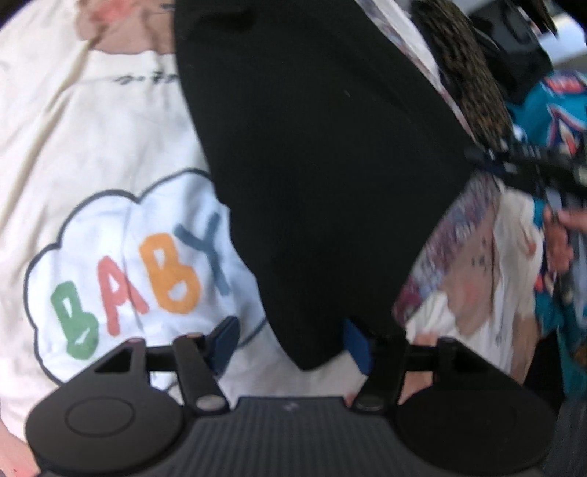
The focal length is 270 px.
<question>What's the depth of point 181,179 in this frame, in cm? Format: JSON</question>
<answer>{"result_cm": 15.1}</answer>
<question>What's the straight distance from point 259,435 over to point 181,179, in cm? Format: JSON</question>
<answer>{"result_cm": 14.7}</answer>
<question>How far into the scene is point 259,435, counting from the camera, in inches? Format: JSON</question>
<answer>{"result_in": 1.9}</answer>
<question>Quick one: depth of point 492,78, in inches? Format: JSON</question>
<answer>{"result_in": 13.3}</answer>
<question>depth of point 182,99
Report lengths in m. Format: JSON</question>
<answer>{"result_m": 0.156}</answer>
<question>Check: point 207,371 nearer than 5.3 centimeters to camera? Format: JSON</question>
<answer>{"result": false}</answer>
